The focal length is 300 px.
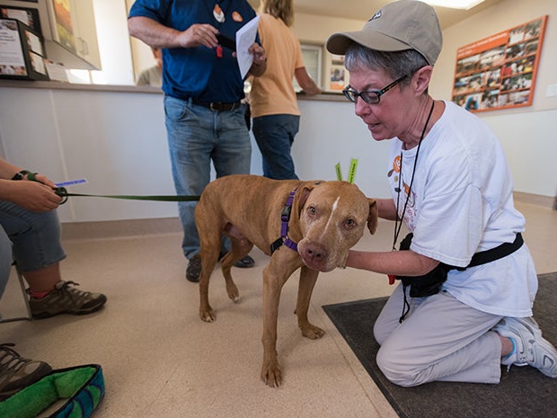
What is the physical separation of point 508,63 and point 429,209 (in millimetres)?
5825

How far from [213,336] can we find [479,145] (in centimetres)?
141

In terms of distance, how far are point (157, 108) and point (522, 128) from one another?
538cm

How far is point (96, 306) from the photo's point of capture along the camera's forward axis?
169 cm

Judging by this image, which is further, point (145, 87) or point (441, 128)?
point (145, 87)

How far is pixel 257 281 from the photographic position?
207 cm

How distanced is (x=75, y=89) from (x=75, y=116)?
0.22 metres

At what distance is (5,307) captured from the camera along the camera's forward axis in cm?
173

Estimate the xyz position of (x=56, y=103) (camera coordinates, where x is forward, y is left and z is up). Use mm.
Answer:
(2535, 1824, 866)

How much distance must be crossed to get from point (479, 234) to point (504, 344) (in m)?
0.58

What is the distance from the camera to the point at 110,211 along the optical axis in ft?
9.27

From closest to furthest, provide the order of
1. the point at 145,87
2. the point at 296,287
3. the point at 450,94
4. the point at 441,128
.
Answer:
1. the point at 441,128
2. the point at 296,287
3. the point at 145,87
4. the point at 450,94

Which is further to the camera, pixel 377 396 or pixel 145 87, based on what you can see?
pixel 145 87

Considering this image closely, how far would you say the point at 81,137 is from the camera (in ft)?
8.68

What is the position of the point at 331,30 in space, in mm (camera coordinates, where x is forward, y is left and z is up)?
(6721, -1239, 4088)

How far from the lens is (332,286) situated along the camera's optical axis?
1974 millimetres

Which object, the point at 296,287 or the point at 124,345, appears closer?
the point at 124,345

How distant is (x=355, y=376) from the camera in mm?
1222

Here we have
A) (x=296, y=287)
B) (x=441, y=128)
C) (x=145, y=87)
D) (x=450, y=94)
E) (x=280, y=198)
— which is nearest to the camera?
(x=441, y=128)

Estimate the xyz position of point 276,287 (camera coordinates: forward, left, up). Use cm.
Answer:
(119, 1, -31)

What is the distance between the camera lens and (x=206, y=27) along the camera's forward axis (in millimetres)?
1670

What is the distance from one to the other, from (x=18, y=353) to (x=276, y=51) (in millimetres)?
2249

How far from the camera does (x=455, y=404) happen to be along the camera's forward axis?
1.08m
